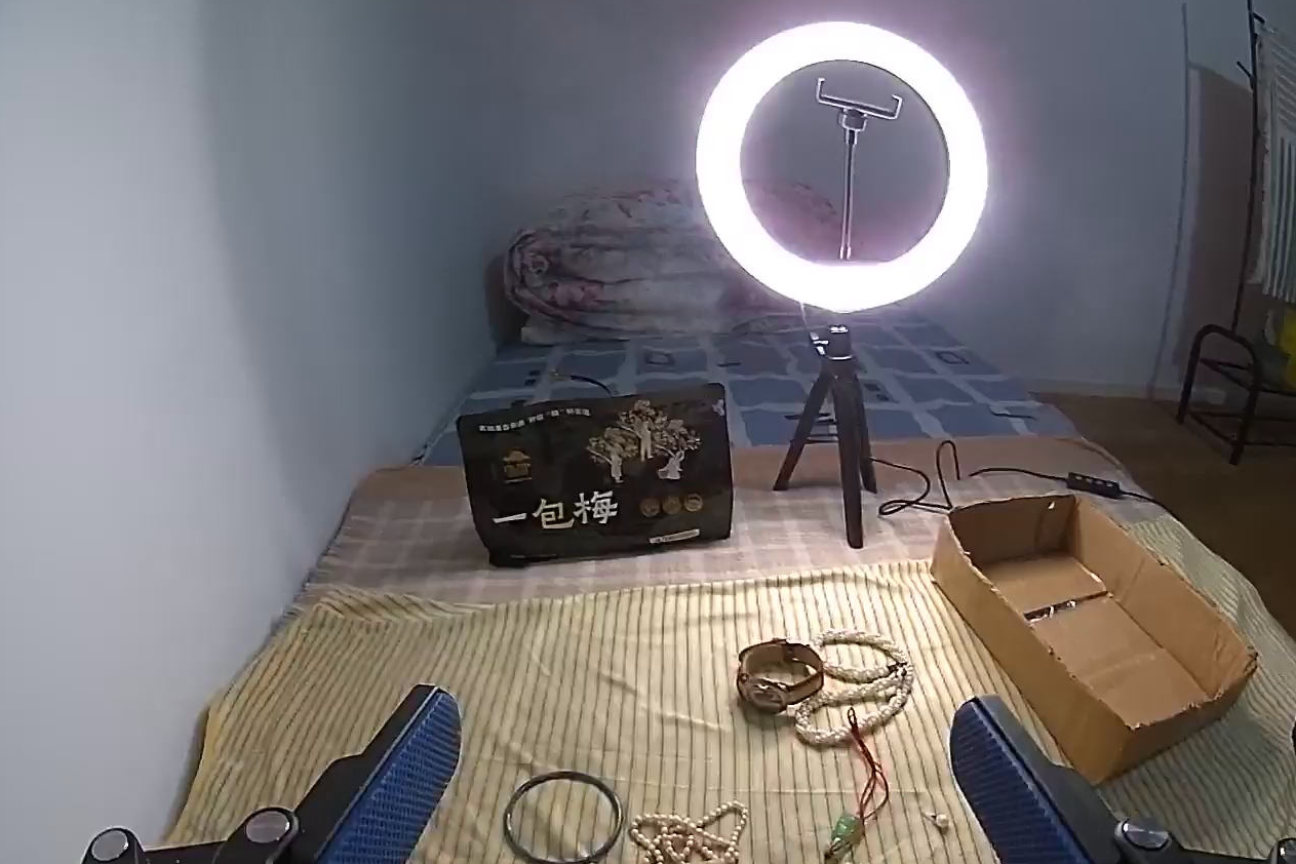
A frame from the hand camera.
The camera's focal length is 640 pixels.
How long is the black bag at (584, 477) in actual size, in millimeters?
Approximately 236 millimeters.
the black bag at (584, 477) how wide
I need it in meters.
Approximately 0.14 meters.
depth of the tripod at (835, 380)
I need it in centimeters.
Approximately 57 centimeters.
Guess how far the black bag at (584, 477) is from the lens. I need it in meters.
Approximately 0.55 meters.
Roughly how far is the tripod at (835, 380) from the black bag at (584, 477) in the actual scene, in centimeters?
Approximately 25 centimeters.
